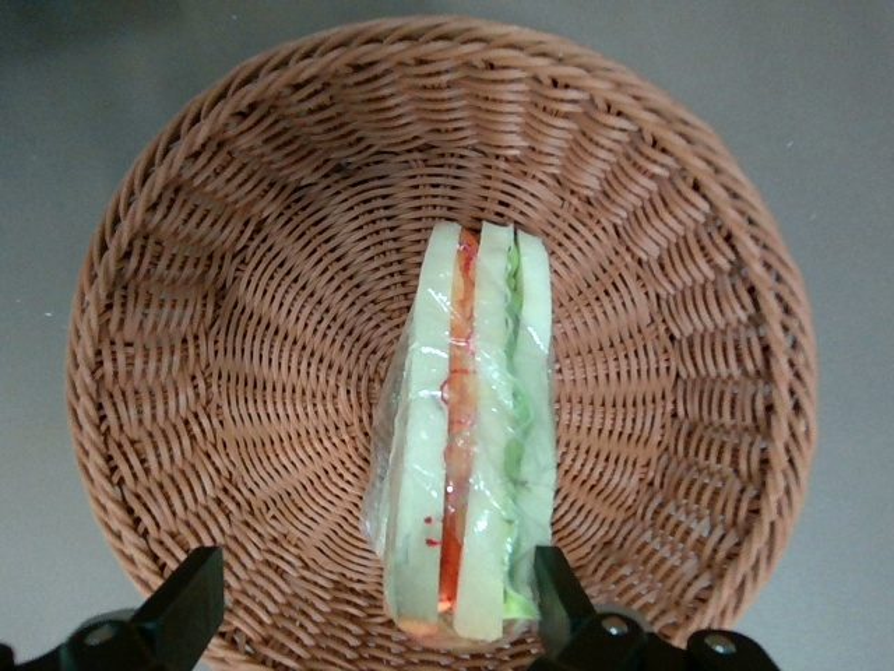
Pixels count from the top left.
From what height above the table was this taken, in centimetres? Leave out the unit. 25.8
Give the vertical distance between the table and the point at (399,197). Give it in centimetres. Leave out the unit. 1.5
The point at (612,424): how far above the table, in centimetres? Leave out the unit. 1.5
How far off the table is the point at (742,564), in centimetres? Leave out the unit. 5.8
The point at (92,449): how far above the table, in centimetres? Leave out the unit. 5.4
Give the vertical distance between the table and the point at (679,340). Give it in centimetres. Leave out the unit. 1.9
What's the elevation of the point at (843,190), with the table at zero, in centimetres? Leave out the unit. 0.0
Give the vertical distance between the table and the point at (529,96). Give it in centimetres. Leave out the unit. 4.6
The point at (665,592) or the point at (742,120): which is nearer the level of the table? point at (742,120)
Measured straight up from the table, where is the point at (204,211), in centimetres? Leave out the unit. 3.8
